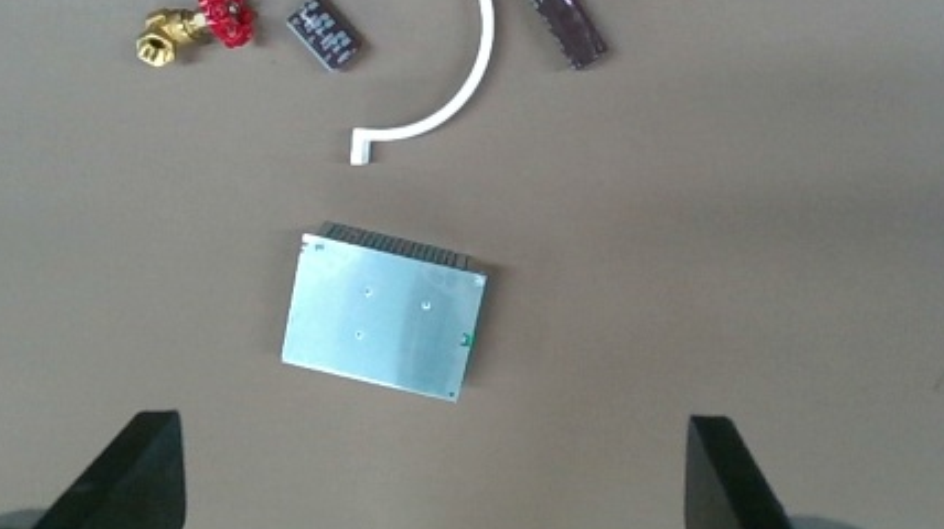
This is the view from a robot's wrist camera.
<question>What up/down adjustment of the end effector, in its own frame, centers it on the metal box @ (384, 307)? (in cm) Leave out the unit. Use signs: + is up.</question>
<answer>-9.3</answer>
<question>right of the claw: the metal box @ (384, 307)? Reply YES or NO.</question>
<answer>NO</answer>
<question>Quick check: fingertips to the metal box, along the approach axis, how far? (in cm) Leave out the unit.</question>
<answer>42.7</answer>
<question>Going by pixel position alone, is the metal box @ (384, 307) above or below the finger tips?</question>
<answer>above</answer>
